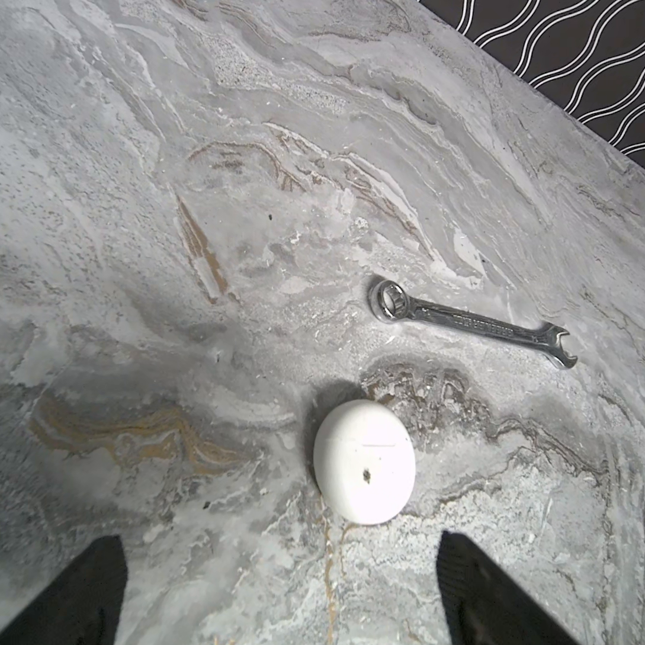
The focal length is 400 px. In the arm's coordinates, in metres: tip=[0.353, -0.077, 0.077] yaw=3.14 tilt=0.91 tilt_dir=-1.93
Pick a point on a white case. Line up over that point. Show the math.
White case: pixel (364, 461)
Going straight down, the gripper lands at: (206, 538)
Offset right in the picture ~ 0.061 m
Offset up in the picture ~ 0.027 m
Picture right, in the arm's axes = (cos(yaw), sin(yaw)) = (cos(3.14), sin(3.14)) = (-1.000, 0.002)
Picture up, in the arm's axes = (-sin(yaw), cos(yaw)) = (-0.002, -1.000)
Move = offset right * picture right + offset up * picture up = 0.061 * (-1.000, 0.002) + 0.027 * (-0.002, -1.000) = (-0.061, -0.027) m
Goal = tip + move = (0.353, -0.077) + (-0.061, -0.027) = (0.292, -0.104) m
Length of the move = sqrt((-0.061)**2 + (-0.027)**2) = 0.067 m
Already lined up (within 0.02 m)? 0.067 >= 0.02, so no
